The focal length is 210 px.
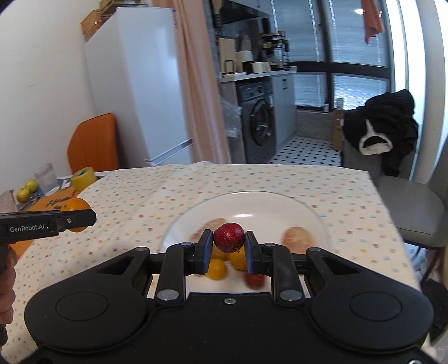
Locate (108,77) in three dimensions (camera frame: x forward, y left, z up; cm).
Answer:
(90.3, 67.6, 59.6)

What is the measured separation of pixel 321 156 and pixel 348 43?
1.481m

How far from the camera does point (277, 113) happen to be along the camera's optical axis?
213.0cm

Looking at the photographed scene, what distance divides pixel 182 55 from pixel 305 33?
1977 mm

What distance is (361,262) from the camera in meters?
0.216

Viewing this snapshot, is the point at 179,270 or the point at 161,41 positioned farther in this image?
the point at 161,41

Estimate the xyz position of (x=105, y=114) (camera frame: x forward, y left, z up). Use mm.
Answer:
(1020, 734, 414)

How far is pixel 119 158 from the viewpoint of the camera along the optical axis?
3.879 feet

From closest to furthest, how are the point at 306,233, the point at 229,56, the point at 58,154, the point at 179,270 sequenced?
the point at 179,270
the point at 306,233
the point at 58,154
the point at 229,56

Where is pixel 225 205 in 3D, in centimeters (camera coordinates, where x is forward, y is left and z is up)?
(32.0, 0.7, -3.1)

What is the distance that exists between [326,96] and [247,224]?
8.576 ft

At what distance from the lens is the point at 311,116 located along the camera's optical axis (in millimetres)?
2444

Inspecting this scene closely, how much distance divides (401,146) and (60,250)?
128.7cm

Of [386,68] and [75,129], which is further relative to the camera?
[386,68]

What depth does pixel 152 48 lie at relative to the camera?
868mm

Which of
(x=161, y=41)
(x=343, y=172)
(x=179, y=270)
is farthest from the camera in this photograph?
(x=161, y=41)

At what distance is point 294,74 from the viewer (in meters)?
2.387

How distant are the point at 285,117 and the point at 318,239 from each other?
7.637ft

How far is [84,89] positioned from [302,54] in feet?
8.093

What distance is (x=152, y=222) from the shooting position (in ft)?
1.159

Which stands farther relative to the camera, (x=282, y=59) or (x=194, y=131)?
(x=282, y=59)

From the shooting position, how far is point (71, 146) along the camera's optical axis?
105.6cm

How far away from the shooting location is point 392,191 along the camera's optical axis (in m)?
0.777
